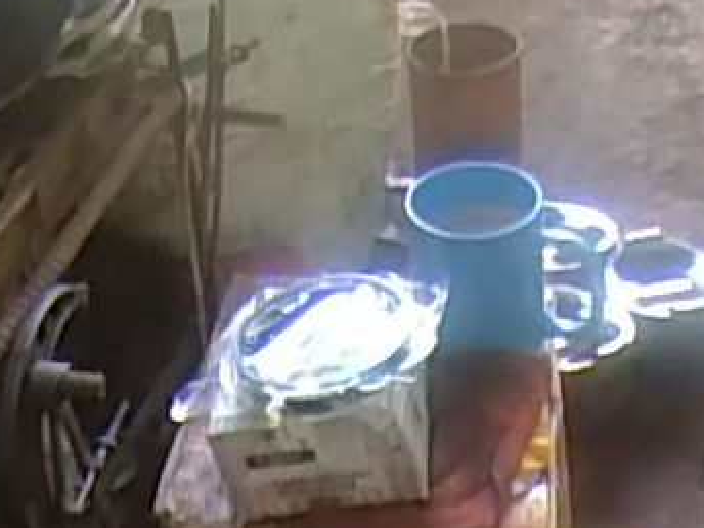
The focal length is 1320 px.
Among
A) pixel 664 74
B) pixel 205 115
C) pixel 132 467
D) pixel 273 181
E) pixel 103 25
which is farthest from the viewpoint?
pixel 664 74

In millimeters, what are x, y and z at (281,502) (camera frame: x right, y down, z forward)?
(-38, 128, 718)

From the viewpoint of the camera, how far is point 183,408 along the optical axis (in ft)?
2.32

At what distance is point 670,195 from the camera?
1.21 metres

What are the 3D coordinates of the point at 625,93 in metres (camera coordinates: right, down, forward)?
(0.284, -0.179, 1.386)

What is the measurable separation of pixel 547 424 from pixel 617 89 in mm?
707

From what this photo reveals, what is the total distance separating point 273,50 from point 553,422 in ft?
1.48

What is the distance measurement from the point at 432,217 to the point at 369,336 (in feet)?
0.36

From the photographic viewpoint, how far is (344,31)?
1127 millimetres

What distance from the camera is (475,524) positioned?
0.71 m

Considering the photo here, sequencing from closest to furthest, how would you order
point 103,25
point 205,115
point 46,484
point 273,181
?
point 46,484, point 103,25, point 205,115, point 273,181

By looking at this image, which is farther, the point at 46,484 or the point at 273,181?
the point at 273,181

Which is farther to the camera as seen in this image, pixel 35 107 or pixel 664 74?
pixel 664 74

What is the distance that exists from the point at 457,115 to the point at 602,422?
0.34 meters

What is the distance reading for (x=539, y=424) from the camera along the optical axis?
768 millimetres

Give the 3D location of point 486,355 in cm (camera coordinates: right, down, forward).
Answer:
(7.9, 5.3, 79.2)

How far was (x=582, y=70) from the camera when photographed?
1.44 m

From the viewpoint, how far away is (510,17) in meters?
1.56

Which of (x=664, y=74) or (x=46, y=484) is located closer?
(x=46, y=484)

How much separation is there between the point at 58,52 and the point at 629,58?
2.869 ft

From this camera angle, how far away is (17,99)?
0.71m

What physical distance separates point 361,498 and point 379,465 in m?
0.03

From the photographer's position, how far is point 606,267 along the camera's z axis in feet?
3.35
